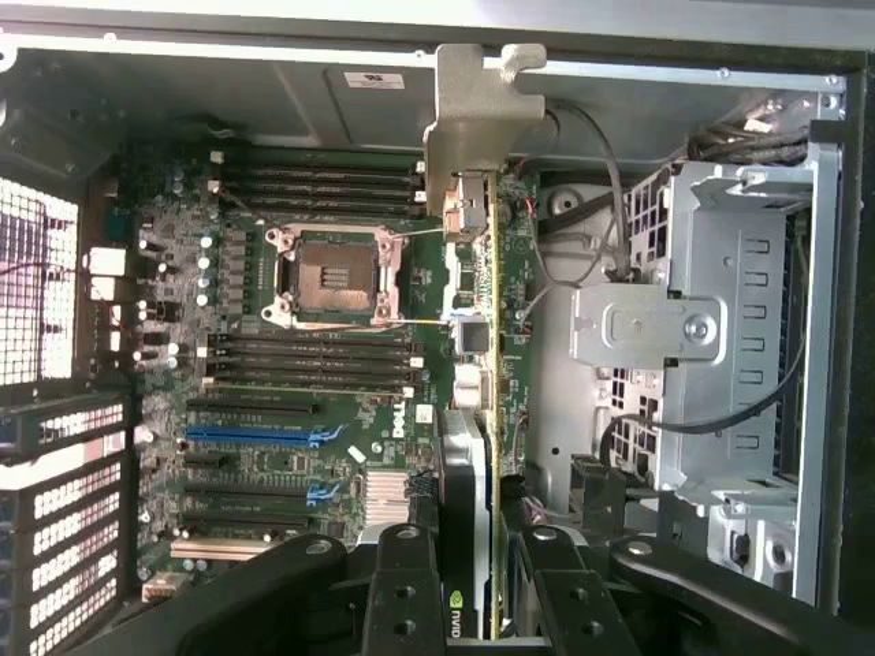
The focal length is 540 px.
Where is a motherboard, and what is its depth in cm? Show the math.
Location: (308, 321)
Endpoints: (136, 370), (528, 370)
Size in the image = 528 - 136 = 392 px
True size ≈ 28.4 cm
Depth = focal length * true size / size in the image = 540 * 28.4 / 392 = 39.1 cm
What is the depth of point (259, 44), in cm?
23.9
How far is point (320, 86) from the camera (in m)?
0.290
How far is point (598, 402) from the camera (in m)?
0.406
